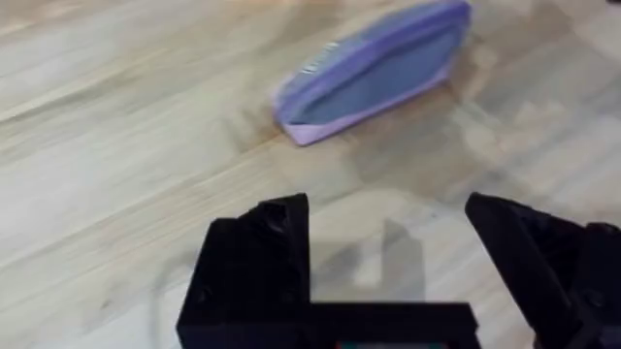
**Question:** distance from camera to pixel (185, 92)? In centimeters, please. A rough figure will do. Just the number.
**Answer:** 38

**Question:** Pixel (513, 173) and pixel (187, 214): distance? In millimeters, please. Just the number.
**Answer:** 362

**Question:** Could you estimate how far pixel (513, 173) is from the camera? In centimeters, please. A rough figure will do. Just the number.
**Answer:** 40

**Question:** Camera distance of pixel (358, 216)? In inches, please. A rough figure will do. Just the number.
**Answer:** 15

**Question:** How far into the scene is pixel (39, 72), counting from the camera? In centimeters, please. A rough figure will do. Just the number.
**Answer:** 37

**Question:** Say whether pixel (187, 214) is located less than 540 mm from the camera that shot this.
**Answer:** yes

